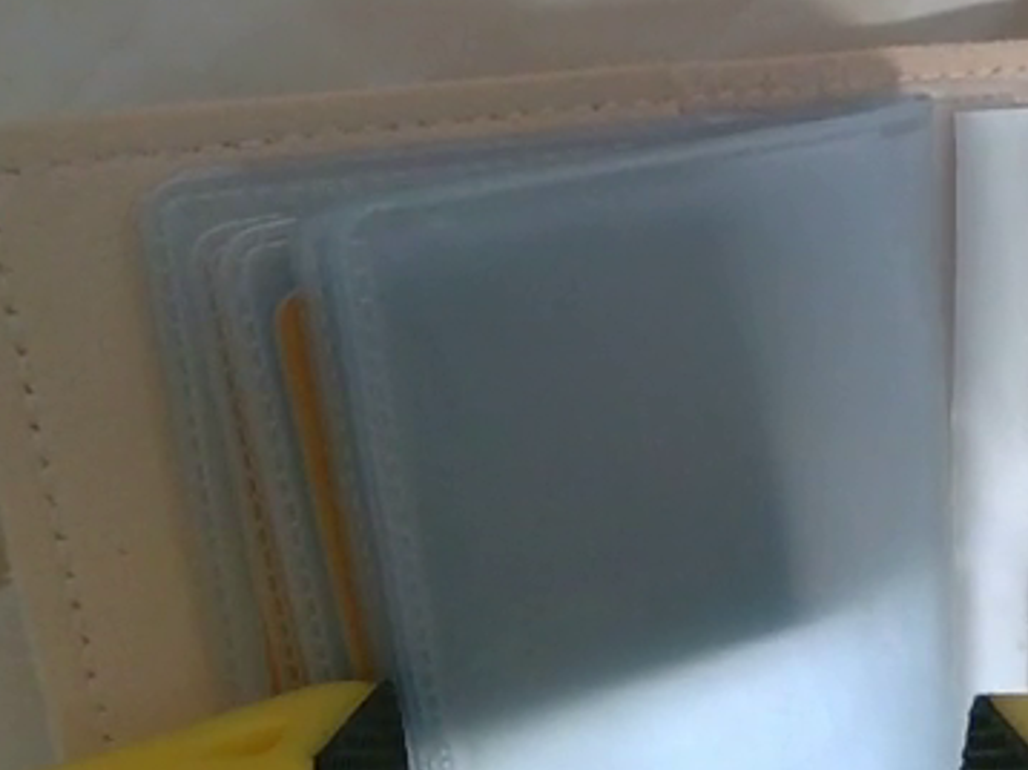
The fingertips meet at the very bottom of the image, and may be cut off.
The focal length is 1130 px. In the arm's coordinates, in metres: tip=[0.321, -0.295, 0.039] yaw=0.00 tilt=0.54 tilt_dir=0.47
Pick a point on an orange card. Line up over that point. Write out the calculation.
Orange card: at (317, 449)
Going straight down, the gripper lands at: (629, 684)
Gap right in the image ≈ -0.025 m
Gap up in the image ≈ 0.025 m
Image right, in the arm's axes = (cos(yaw), sin(yaw)) = (cos(0.00), sin(0.00)) = (1.000, 0.000)
Image up, in the arm's axes = (-sin(yaw), cos(yaw)) = (0.000, 1.000)
Move = gap right × image right + gap up × image up = -0.025 × (1.000, 0.000) + 0.025 × (0.000, 1.000) = (-0.025, 0.025) m
New position = tip + move = (0.321, -0.295) + (-0.025, 0.025) = (0.296, -0.270) m
Distance to move = √((-0.025)² + 0.025²) = 0.035 m
Lined up before moving (within 0.02 m)? 0.035 ≥ 0.02, so no
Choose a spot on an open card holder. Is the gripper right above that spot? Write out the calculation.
Open card holder: at (638, 495)
Going straight down, the gripper lands at: (629, 684)
Gap right in the image ≈ 0.001 m
Gap up in the image ≈ 0.018 m
Image right, in the arm's axes = (cos(yaw), sin(yaw)) = (cos(0.00), sin(0.00)) = (1.000, 0.000)
Image up, in the arm's axes = (-sin(yaw), cos(yaw)) = (0.000, 1.000)
Move = gap right × image right + gap up × image up = 0.001 × (1.000, 0.000) + 0.018 × (0.000, 1.000) = (0.001, 0.018) m
New position = tip + move = (0.321, -0.295) + (0.001, 0.018) = (0.322, -0.277) m
Distance to move = √(0.001² + 0.018²) = 0.018 m
Lined up (within 0.02 m)? 0.018 < 0.02, so yes
